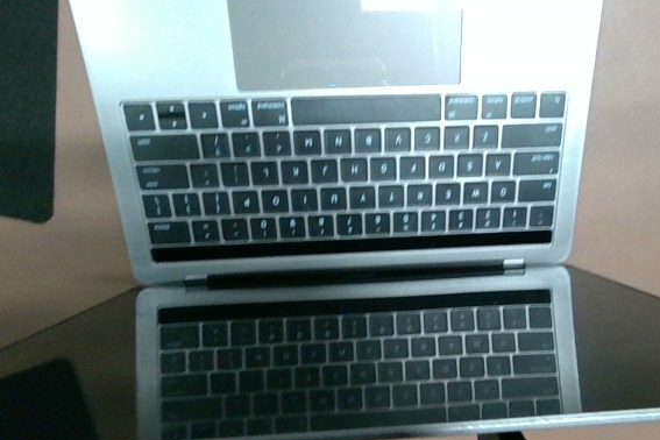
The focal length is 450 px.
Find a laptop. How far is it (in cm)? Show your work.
Position in the image: (311, 112)
Edge pixels: (99, 118), (587, 118)
Span in the image = 587 - 99 = 488 px
Actual span: about 30.2 cm
Depth = focal length * actual span / span in the image = 450 * 30.2 / 488 = 27.8 cm
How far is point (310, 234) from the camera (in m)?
0.30
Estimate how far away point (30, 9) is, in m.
0.25
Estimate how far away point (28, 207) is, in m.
0.29
